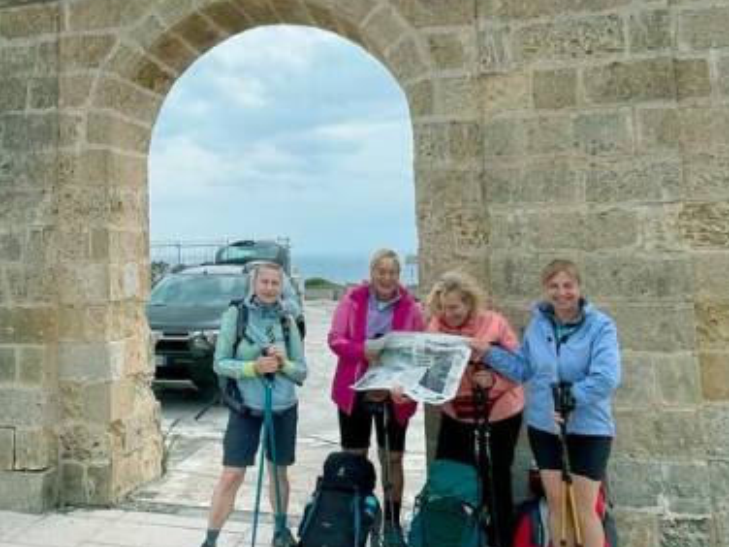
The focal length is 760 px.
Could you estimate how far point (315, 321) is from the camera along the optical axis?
58.8 ft

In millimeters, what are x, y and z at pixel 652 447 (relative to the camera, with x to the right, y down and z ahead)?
(1371, 848, 4127)

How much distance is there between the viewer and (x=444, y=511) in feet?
12.4

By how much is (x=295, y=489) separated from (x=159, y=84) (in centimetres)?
299

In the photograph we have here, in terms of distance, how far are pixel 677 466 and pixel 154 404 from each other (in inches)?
130

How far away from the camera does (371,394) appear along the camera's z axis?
3.88m

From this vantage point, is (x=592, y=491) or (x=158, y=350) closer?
(x=592, y=491)

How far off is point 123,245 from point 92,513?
1704 millimetres

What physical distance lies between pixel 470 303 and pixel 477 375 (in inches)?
13.4

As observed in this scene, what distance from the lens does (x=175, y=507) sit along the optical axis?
185 inches

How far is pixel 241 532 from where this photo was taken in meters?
4.31

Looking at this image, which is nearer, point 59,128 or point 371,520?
point 371,520

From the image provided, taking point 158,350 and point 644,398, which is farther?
point 158,350

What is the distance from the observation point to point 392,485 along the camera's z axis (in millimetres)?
4116

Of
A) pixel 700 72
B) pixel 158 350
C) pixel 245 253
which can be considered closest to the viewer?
pixel 700 72

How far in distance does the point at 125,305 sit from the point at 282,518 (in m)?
1.85

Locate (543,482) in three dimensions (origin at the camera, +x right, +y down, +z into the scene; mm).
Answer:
(784, 945, 3724)

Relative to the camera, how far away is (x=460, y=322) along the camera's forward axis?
382 centimetres

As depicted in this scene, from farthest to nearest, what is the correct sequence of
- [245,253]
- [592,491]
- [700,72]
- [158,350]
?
[245,253] > [158,350] > [700,72] > [592,491]

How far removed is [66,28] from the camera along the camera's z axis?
4674 millimetres

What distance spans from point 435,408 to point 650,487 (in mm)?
1064

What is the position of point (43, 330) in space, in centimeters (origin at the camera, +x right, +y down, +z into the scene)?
(-202, 37, 453)

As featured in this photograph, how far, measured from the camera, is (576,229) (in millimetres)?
4261
